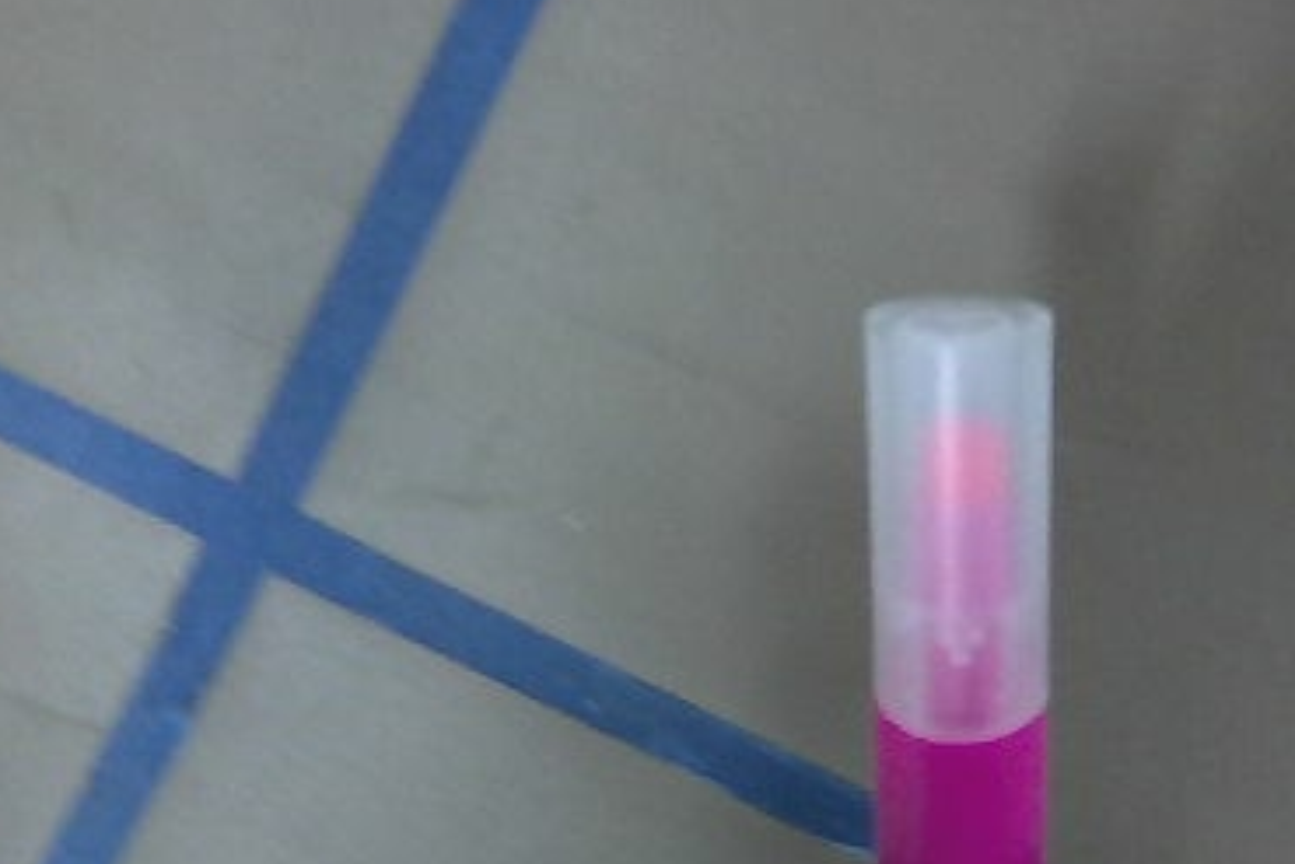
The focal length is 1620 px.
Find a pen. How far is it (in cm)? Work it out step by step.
Location: (957, 365)
Opposite edges: (880, 764), (1044, 764)
Size in pixels = 1044 - 880 = 164 px
True size: about 1.5 cm
Distance from the camera = focal length * true size / size in pixels = 1620 * 1.5 / 164 = 14.8 cm
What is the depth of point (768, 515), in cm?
23.0
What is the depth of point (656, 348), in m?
0.224
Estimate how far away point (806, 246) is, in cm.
22.1
